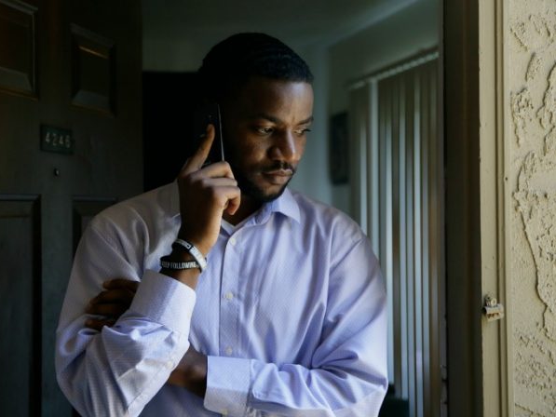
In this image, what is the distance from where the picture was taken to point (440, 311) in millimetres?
1490

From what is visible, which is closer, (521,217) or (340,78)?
(521,217)

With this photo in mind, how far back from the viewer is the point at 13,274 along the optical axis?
171 centimetres

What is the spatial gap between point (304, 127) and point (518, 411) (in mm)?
771

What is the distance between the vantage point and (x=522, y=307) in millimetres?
1424

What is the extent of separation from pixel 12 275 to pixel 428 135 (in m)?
2.52

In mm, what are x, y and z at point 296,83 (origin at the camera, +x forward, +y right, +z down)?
(1365, 39, -265)

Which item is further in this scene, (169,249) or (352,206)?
(352,206)

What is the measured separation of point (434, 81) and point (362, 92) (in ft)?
3.57

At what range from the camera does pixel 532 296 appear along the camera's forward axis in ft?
4.69

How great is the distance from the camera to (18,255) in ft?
5.67

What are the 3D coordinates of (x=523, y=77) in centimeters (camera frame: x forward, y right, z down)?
(143, 54, -29)

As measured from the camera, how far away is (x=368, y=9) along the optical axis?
14.0 ft

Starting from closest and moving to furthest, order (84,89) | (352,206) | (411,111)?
(84,89)
(411,111)
(352,206)

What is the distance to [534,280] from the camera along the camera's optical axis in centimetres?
143

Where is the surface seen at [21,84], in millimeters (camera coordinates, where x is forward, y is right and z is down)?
(1735, -696, -338)

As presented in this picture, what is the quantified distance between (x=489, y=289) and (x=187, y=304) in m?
0.66

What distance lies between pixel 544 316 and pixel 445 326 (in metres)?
0.21

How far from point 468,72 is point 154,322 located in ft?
2.82

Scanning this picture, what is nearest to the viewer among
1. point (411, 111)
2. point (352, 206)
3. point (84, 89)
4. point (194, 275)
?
point (194, 275)

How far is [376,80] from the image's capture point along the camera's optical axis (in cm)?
446

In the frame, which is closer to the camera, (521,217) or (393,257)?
(521,217)

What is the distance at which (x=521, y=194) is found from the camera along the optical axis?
142 cm
